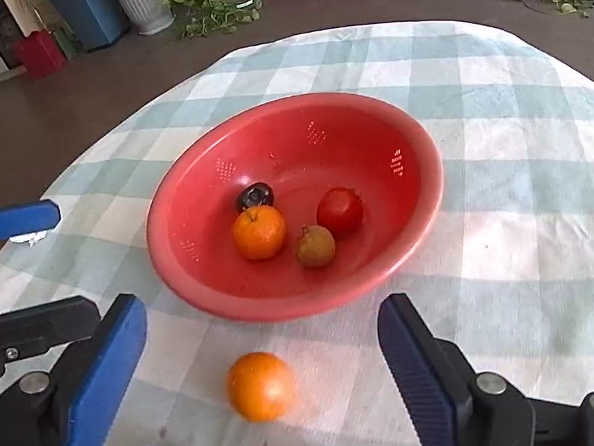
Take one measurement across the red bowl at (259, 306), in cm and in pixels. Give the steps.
Actual span ~ 19.0 cm
Edges: (146, 237), (443, 177)
Span in the image = sqrt((443 - 146)**2 + (237 - 177)**2) = 303 px
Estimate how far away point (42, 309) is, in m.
0.138
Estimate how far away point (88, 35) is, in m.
2.398
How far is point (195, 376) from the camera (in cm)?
25.1
